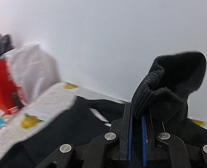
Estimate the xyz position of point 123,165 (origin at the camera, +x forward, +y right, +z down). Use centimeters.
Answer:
(6.6, 0.8, 4.2)

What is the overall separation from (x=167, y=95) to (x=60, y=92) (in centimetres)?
48.8

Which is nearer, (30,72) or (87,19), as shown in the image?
(87,19)

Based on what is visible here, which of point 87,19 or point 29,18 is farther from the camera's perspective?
point 29,18

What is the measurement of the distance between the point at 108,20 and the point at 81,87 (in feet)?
0.912

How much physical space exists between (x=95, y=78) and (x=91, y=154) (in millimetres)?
487

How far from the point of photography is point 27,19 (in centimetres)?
59.2

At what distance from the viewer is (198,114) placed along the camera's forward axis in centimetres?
42.5

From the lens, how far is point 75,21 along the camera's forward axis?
1.563ft

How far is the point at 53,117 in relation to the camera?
1.412 ft

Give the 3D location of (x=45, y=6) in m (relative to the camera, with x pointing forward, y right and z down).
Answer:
(0.507, -0.258, -0.309)

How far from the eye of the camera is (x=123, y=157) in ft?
0.215

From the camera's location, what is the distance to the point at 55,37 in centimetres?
55.2

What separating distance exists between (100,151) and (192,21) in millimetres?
396

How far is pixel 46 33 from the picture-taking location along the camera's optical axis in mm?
568

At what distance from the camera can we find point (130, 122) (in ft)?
0.316

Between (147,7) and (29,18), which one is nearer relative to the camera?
(147,7)

